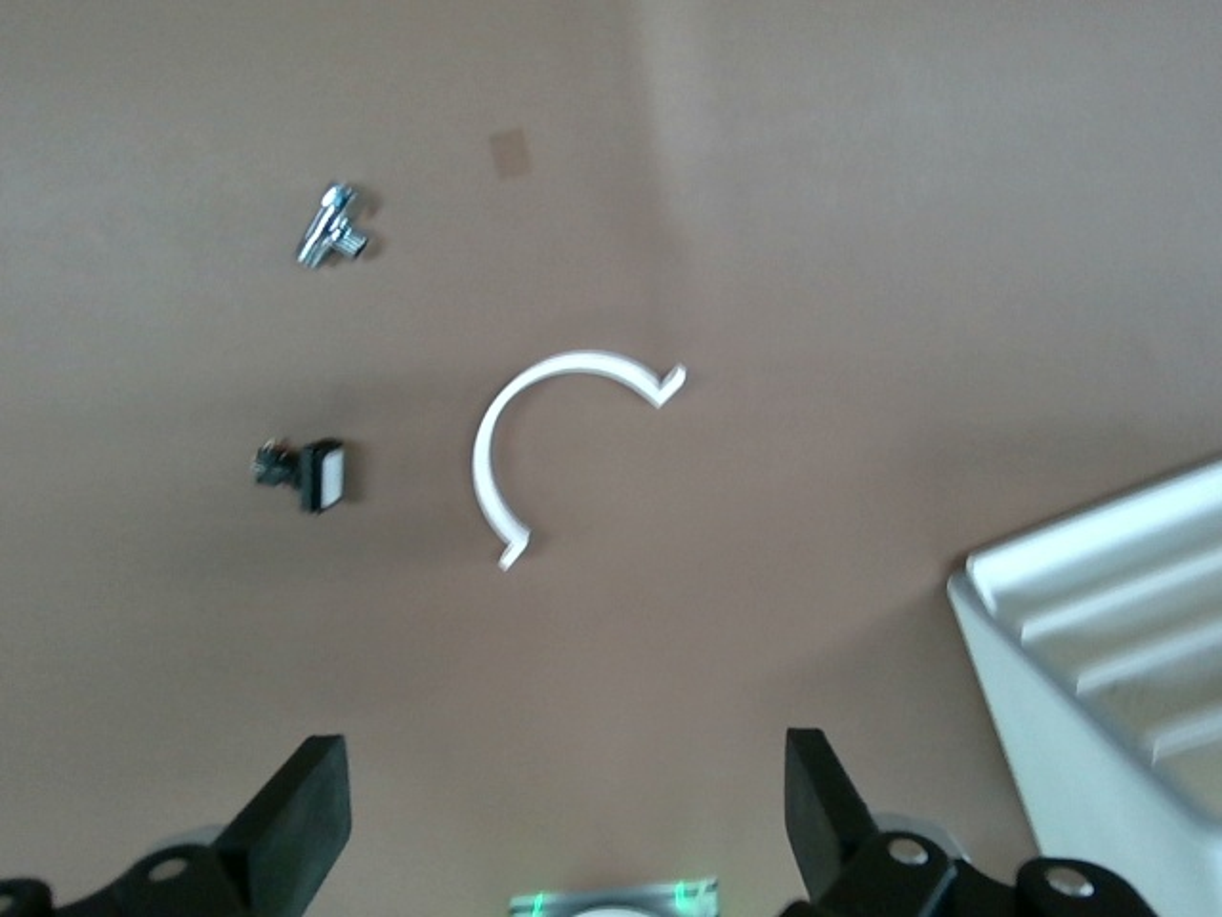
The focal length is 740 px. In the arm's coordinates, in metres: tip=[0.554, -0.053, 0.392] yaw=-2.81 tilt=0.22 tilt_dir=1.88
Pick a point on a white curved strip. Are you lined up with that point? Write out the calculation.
White curved strip: pixel (617, 367)
Spot straight below the gripper: (605, 387)
Offset right in the image ≈ 0.009 m
Offset up in the image ≈ 0.016 m
Image right, in the arm's axes = (cos(yaw), sin(yaw)) = (cos(-2.81), sin(-2.81)) = (-0.946, -0.326)
Image up, in the arm's axes = (-sin(yaw), cos(yaw)) = (0.326, -0.946)
Move = offset right * image right + offset up * image up = 0.009 * (-0.946, -0.326) + 0.016 * (0.326, -0.946) = (-0.003, -0.018) m
Target = tip + move = (0.554, -0.053) + (-0.003, -0.018) = (0.551, -0.071) m
Length of the move = sqrt((-0.003)^2 + (-0.018)^2) = 0.018 m
Lined up (within 0.02 m)? 0.018 < 0.02, so yes
